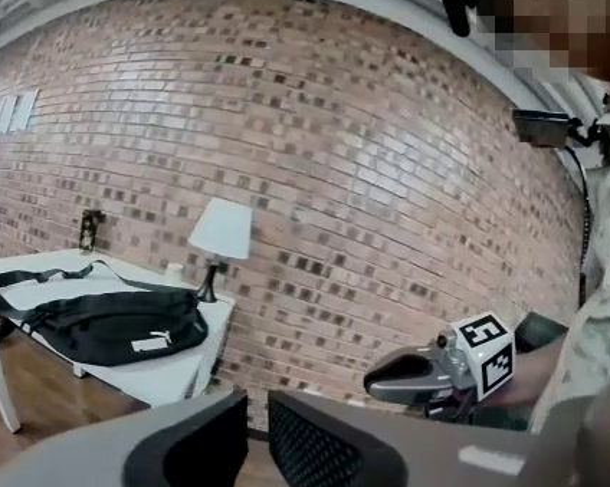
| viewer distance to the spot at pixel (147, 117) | 77 cm |
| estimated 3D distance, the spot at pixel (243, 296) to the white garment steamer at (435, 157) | not in view |
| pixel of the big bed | big bed not found |
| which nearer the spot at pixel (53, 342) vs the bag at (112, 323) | the spot at pixel (53, 342) |
